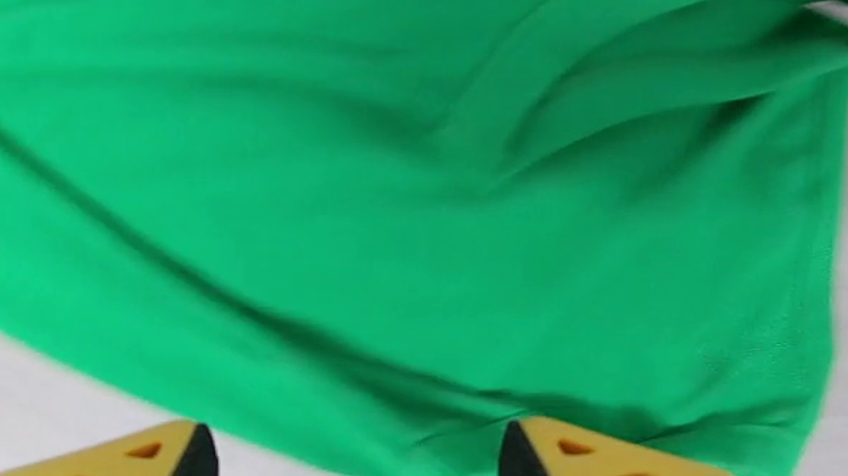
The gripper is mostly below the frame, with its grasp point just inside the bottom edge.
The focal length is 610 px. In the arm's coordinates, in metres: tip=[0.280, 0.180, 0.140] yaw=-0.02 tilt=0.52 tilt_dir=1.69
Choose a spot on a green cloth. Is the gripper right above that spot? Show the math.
Green cloth: at (363, 181)
Spot straight below the gripper: (401, 299)
Offset right in the image ≈ -0.013 m
Offset up in the image ≈ 0.044 m
Image right, in the arm's axes = (cos(yaw), sin(yaw)) = (cos(-0.02), sin(-0.02)) = (1.000, -0.020)
Image up, in the arm's axes = (-sin(yaw), cos(yaw)) = (0.020, 1.000)
Move = offset right × image right + offset up × image up = -0.013 × (1.000, -0.020) + 0.044 × (0.020, 1.000) = (-0.012, 0.044) m
Goal = tip + move = (0.280, 0.180) + (-0.012, 0.044) = (0.268, 0.224) m
Length of the move = √((-0.012)² + 0.044²) = 0.046 m
Lined up (within 0.02 m)? 0.046 ≥ 0.02, so no
